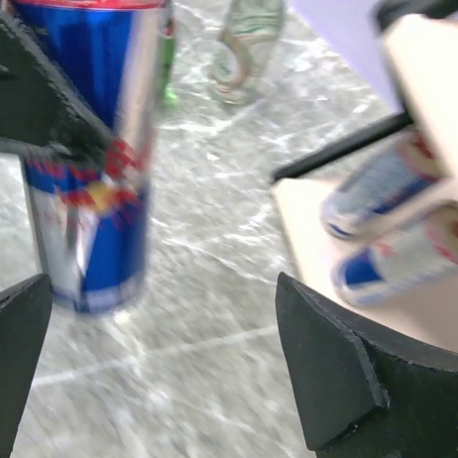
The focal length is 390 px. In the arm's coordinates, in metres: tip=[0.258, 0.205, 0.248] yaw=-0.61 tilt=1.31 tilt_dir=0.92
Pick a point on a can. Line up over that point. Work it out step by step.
Can: pixel (435, 245)
Where the gripper would land: (131, 361)
Offset right in the picture ≈ 0.213 m
Offset up in the picture ≈ 0.070 m
Picture right, in the arm's axes = (cos(yaw), sin(yaw)) = (cos(-0.61), sin(-0.61)) = (0.820, -0.573)
Picture up, in the arm's axes = (-sin(yaw), cos(yaw)) = (0.573, 0.820)
Move = offset right * picture right + offset up * picture up = 0.213 * (0.820, -0.573) + 0.070 * (0.573, 0.820) = (0.215, -0.065) m
New position = tip + move = (0.258, 0.205) + (0.215, -0.065) = (0.473, 0.140) m
Length of the move = sqrt(0.215^2 + (-0.065)^2) = 0.225 m
Lined up before the move (within 0.02 m)? 0.225 >= 0.02, so no
